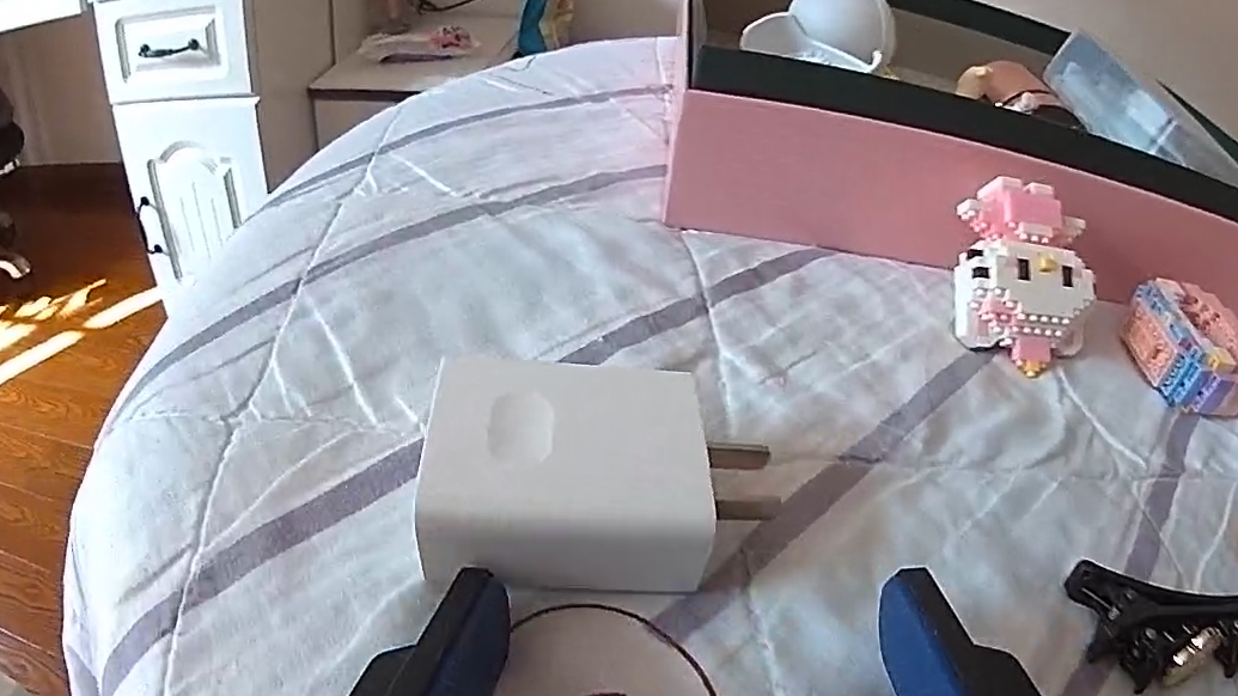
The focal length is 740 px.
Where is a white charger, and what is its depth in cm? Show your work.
Location: (555, 475)
Endpoints: (420, 468), (712, 482)
Span in the image = sqrt((712 - 420)^2 + (482 - 468)^2) = 292 px
True span: about 4.9 cm
Distance = focal length * true span / span in the image = 740 * 4.9 / 292 = 12.4 cm
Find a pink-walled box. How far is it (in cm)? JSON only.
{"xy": [780, 146], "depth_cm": 21.0}
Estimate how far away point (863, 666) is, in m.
0.119
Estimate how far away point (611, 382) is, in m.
0.135
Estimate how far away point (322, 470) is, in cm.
13.2
